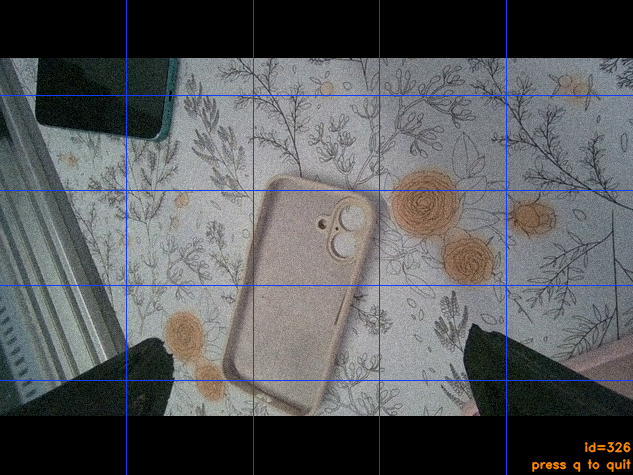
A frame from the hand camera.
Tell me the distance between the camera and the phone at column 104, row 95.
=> 26.2 cm
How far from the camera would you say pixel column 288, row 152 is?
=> 21.6 cm
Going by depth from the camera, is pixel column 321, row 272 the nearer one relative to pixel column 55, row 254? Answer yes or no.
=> yes
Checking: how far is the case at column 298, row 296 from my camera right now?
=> 21.7 cm
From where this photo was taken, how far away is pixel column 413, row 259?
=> 19.2 cm
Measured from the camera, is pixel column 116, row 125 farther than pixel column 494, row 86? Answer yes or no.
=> yes
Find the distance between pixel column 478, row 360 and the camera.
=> 9.5 cm
